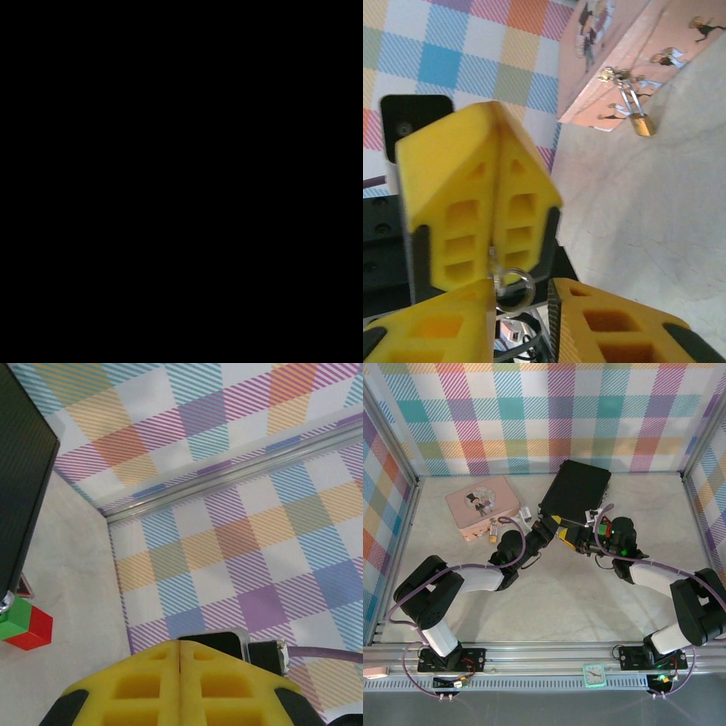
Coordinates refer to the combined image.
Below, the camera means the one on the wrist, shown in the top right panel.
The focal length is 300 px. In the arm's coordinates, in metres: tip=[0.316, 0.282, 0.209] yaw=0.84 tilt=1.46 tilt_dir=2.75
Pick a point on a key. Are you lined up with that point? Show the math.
Key: pixel (511, 281)
Spot straight below the gripper: (522, 294)
Gap right in the image ≈ -0.017 m
Gap up in the image ≈ 0.012 m
Image right, in the arm's axes = (cos(yaw), sin(yaw)) = (cos(0.84), sin(0.84)) = (0.667, 0.745)
Image up, in the arm's axes = (-sin(yaw), cos(yaw)) = (-0.745, 0.667)
Move = gap right × image right + gap up × image up = -0.017 × (0.667, 0.745) + 0.012 × (-0.745, 0.667) = (-0.020, -0.005) m
New position = tip + move = (0.316, 0.282) + (-0.020, -0.005) = (0.296, 0.277) m
Distance to move = √((-0.020)² + (-0.005)²) = 0.021 m
Lined up (within 0.02 m)? 0.021 ≥ 0.02, so no
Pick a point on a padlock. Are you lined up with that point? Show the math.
Padlock: pixel (642, 123)
Spot straight below the gripper: (522, 294)
Gap right in the image ≈ -0.066 m, ignoring height (the point only appears right of the landing spot because of the viewpoint)
Gap up in the image ≈ 0.251 m
Image right, in the arm's axes = (cos(yaw), sin(yaw)) = (cos(0.84), sin(0.84)) = (0.667, 0.745)
Image up, in the arm's axes = (-sin(yaw), cos(yaw)) = (-0.745, 0.667)
Move = gap right × image right + gap up × image up = -0.066 × (0.667, 0.745) + 0.251 × (-0.745, 0.667) = (-0.231, 0.118) m
New position = tip + move = (0.316, 0.282) + (-0.231, 0.118) = (0.085, 0.400) m
Distance to move = √((-0.231)² + 0.118²) = 0.259 m
Lined up (within 0.02 m)? 0.259 ≥ 0.02, so no
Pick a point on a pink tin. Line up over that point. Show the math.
Pink tin: pixel (661, 46)
Spot straight below the gripper: (522, 294)
Gap right in the image ≈ 0.013 m
Gap up in the image ≈ 0.267 m
Image right, in the arm's axes = (cos(yaw), sin(yaw)) = (cos(0.84), sin(0.84)) = (0.667, 0.745)
Image up, in the arm's axes = (-sin(yaw), cos(yaw)) = (-0.745, 0.667)
Move = gap right × image right + gap up × image up = 0.013 × (0.667, 0.745) + 0.267 × (-0.745, 0.667) = (-0.190, 0.188) m
New position = tip + move = (0.316, 0.282) + (-0.190, 0.188) = (0.126, 0.470) m
Distance to move = √((-0.190)² + 0.188²) = 0.267 m
Lined up before the move (within 0.02 m)? 0.267 ≥ 0.02, so no
